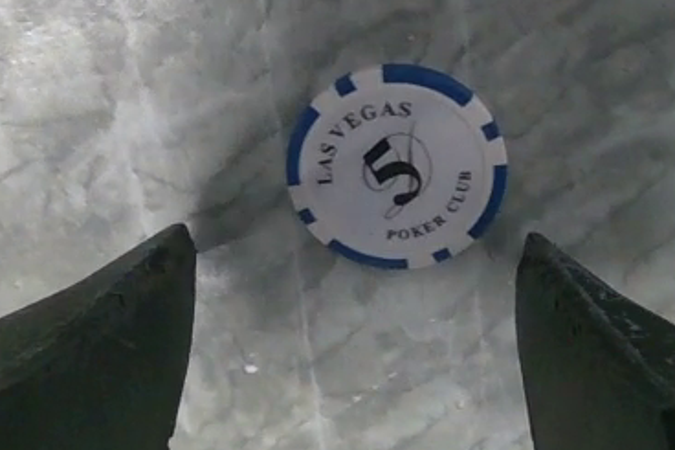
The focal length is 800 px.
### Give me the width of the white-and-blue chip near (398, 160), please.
4.0 cm

